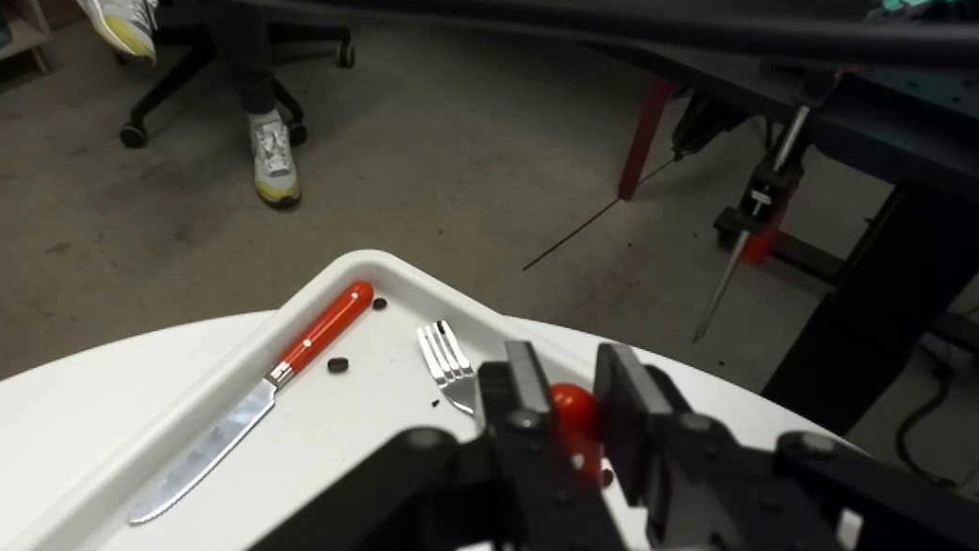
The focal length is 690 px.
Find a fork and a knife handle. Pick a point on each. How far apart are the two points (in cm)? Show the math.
Fork: pixel (451, 370), depth ≈ 45.9 cm
Knife handle: pixel (350, 303), depth ≈ 47.5 cm
Offset across the image ≈ 8.2 cm
Depth offset = 47.5 - 45.9 = 1.6 cm
Total distance = √(offset across the image² + depth offset²) = √(8.2² + 1.6²) = 8.4 cm
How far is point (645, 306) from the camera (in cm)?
150.8
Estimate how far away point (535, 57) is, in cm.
220.7
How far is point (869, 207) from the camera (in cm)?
175.2
